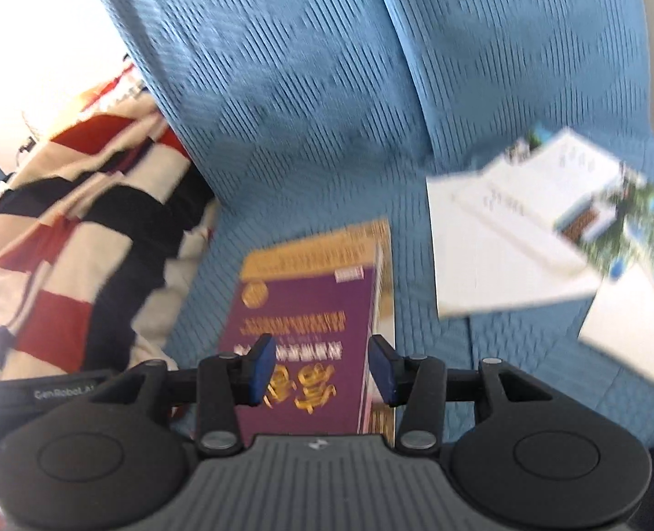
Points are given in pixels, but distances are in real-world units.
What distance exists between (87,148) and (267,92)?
362mm

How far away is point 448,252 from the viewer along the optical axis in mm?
323

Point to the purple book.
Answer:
[305,317]

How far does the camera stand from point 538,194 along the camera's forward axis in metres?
0.312

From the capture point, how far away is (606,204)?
0.265 m

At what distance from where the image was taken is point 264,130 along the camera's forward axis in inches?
17.08

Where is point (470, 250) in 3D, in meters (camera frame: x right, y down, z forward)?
(0.141, -0.015, 0.313)

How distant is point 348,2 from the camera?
11.27 inches

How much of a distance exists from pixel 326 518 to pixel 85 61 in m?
1.867

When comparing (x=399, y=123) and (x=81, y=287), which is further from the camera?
(x=399, y=123)

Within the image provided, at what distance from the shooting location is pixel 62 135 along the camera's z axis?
1.510 ft

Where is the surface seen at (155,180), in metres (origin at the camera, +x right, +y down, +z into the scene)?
(-0.255, -0.128, 0.449)

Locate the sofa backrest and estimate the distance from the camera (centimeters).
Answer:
[292,93], 38.9 centimeters

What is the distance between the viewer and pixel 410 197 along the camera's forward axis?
0.395 metres

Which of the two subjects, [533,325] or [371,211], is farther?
[371,211]

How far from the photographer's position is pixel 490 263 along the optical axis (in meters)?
0.294

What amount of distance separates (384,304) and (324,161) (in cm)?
23.7

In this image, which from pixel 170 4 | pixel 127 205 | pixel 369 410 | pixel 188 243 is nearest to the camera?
pixel 369 410

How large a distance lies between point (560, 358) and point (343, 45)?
0.380m
